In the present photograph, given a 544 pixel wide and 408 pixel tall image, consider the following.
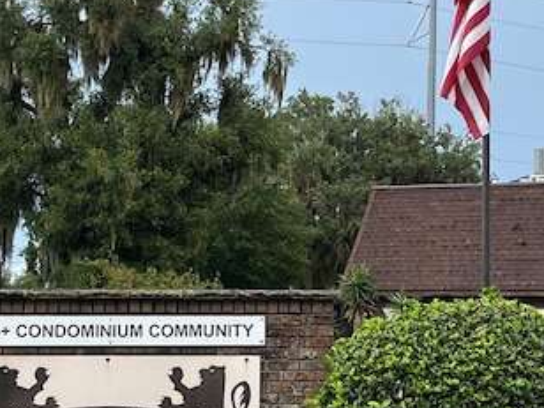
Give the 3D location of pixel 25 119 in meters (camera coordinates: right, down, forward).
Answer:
(-6.93, -2.38, 34.64)

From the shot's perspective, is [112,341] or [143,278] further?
[143,278]

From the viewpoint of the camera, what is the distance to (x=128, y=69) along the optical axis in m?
35.2

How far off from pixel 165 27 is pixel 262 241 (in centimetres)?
692

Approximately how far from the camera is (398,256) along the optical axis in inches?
1258

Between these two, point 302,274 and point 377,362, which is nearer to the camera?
point 377,362

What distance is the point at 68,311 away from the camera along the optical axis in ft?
25.4

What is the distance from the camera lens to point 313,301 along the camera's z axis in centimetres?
773

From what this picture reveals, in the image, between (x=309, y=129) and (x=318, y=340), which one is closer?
(x=318, y=340)

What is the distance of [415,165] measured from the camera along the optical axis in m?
44.6

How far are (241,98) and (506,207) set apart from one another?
29.0ft

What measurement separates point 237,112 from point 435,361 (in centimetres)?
2953

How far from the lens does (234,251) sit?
3591 centimetres

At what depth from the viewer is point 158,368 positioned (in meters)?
7.71

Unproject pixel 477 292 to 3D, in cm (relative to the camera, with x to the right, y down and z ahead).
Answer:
(518, 222, 2994)

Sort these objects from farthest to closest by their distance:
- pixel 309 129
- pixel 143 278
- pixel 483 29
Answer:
pixel 309 129, pixel 143 278, pixel 483 29

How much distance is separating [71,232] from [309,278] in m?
12.4

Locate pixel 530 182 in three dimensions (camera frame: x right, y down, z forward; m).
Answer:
(7.05, -0.59, 32.37)

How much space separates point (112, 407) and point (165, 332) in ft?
1.89

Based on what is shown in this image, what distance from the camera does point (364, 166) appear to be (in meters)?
44.8

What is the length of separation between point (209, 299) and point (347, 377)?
1324mm

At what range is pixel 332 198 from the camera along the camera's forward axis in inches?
1732

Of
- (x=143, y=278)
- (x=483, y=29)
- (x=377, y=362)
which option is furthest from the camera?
(x=143, y=278)
